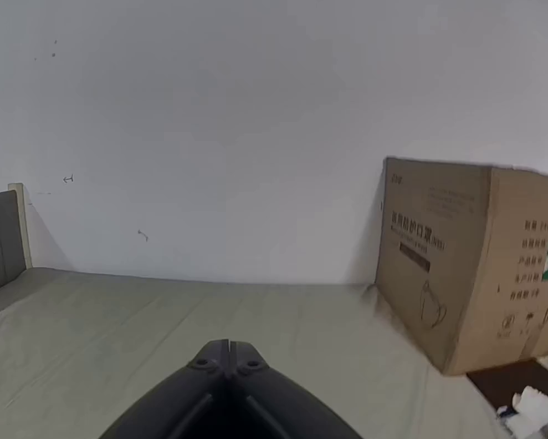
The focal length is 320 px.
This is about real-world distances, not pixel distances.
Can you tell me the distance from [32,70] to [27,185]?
519 mm

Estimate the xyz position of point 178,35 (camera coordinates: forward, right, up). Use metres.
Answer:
(1.009, -0.335, 0.687)

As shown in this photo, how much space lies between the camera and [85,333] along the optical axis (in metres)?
0.71

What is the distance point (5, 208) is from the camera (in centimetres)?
96.0

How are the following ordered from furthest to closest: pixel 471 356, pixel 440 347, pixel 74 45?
pixel 74 45 → pixel 440 347 → pixel 471 356

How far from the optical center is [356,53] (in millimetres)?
1052

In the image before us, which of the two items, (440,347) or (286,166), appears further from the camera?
(286,166)

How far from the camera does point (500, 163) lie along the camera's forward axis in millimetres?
1163

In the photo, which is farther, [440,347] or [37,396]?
[440,347]

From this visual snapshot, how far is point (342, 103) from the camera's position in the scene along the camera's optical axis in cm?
109.3

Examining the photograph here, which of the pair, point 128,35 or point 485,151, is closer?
point 128,35

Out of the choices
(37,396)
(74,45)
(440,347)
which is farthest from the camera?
(74,45)

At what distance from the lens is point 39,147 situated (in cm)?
105.7

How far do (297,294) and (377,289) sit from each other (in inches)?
12.64

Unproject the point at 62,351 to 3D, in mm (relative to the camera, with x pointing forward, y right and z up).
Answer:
(616, -508, -335)

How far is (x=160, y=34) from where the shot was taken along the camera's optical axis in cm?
100.3

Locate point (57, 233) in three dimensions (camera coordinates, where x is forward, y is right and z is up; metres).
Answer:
(1.135, -0.922, -0.065)

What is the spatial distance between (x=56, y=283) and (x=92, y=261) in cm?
19.4

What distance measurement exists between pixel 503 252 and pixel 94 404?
896 mm

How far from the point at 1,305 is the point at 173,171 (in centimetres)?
79.7

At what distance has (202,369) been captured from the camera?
0.282 ft

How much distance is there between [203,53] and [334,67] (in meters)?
0.48

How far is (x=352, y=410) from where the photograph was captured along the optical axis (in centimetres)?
54.7
